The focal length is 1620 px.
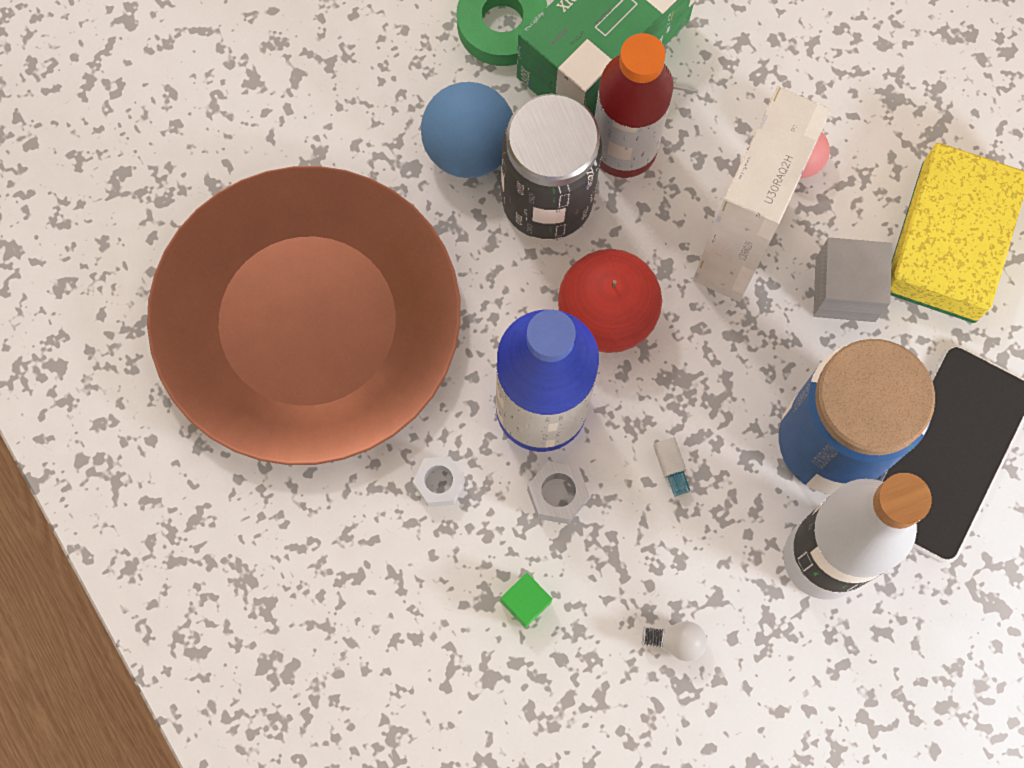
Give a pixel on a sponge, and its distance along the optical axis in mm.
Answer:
(957,233), 1182 mm

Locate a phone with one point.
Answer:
[962,447]

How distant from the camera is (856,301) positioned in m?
1.161

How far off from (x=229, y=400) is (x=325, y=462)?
0.088 m

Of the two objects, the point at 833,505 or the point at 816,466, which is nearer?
the point at 833,505

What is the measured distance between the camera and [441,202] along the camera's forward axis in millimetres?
1223

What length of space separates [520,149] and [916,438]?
32.6 centimetres

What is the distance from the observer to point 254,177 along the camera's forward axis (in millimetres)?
1201

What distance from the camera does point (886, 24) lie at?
4.152 ft

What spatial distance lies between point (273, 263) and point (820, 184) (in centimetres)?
41.6

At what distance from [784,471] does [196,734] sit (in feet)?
1.493

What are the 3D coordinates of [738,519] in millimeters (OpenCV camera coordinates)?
(163, 97, 1166)

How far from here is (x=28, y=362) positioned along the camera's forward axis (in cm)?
118.8

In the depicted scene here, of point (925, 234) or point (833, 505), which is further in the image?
point (925, 234)

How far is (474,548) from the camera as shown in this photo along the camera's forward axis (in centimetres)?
115.8

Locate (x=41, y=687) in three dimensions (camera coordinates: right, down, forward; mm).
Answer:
(-551, 355, 1900)

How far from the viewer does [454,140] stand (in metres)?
1.169

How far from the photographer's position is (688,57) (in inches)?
49.45

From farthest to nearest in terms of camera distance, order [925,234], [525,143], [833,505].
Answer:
1. [925,234]
2. [525,143]
3. [833,505]
